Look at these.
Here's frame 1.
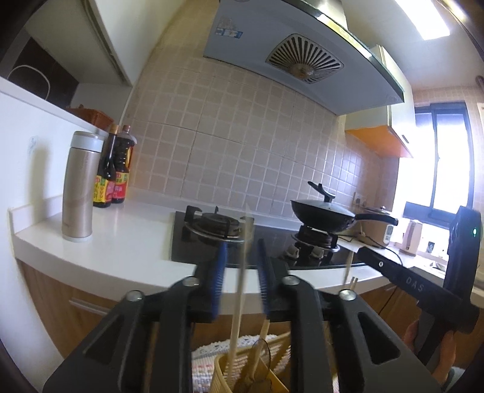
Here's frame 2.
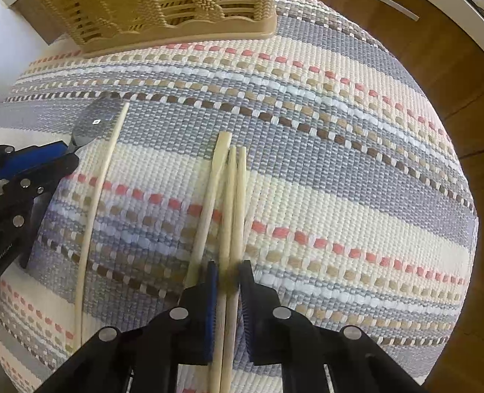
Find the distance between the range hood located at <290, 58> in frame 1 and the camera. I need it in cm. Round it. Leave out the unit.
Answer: 62
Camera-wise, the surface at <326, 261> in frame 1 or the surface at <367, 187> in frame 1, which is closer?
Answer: surface at <326, 261> in frame 1
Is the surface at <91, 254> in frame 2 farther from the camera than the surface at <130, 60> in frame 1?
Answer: No.
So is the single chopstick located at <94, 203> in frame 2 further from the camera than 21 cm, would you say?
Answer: No.
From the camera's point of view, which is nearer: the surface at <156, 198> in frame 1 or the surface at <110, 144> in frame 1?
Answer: surface at <110, 144> in frame 1
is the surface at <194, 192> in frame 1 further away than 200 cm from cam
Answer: No.
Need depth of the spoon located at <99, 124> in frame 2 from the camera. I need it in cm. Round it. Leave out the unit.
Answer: 12
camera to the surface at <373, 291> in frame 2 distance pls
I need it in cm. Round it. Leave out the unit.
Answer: 11
